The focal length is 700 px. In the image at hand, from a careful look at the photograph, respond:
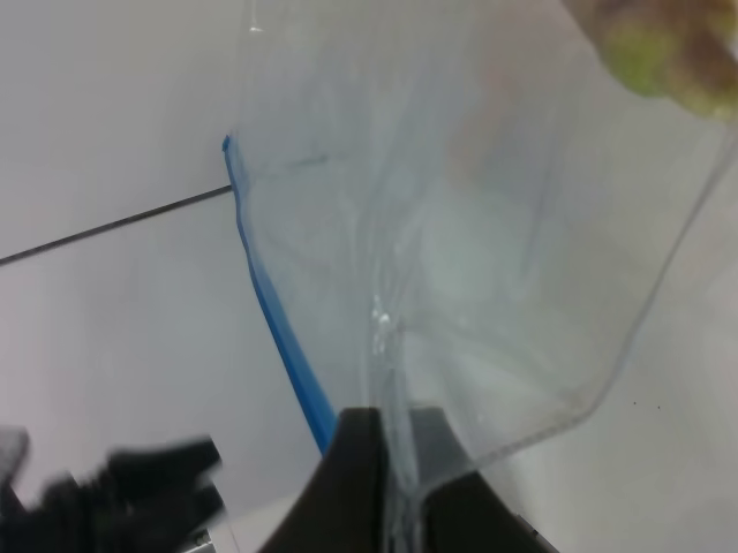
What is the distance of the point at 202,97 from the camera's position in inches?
17.98

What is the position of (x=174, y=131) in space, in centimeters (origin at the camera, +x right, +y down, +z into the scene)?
(-12.8, -9.5, 45.8)

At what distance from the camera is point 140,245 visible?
0.46m

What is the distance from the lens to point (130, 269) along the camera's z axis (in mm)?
462

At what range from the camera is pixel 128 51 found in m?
0.44

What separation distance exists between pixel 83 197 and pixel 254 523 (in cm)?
25.0

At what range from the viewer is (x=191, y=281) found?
1.545 feet

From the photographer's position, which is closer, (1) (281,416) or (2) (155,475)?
(2) (155,475)

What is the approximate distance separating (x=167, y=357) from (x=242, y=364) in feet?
0.16

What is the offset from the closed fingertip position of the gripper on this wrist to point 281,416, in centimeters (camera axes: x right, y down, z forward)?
(-6.6, 6.9, 37.9)

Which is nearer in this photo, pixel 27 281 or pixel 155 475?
pixel 155 475

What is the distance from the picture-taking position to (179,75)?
452 millimetres

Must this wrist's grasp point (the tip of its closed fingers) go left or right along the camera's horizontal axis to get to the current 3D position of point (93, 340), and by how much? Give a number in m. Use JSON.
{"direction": "left", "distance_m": 0.183}

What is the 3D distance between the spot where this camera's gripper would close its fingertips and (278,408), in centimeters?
38.8

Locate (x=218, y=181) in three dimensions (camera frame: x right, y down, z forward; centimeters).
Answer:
(-10.1, -6.4, 46.7)

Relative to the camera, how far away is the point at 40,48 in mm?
430

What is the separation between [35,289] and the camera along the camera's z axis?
0.45m

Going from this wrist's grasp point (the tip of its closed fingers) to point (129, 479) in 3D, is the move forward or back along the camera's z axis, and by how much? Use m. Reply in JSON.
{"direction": "back", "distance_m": 0.026}

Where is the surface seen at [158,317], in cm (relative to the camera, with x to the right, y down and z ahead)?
(-14.2, 2.7, 47.0)

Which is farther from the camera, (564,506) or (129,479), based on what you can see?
(564,506)

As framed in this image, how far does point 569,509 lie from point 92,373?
0.32 m

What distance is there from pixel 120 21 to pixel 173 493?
0.40m

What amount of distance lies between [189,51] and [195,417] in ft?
0.80

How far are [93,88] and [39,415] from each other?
0.21 meters

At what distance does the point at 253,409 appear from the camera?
1.621 feet
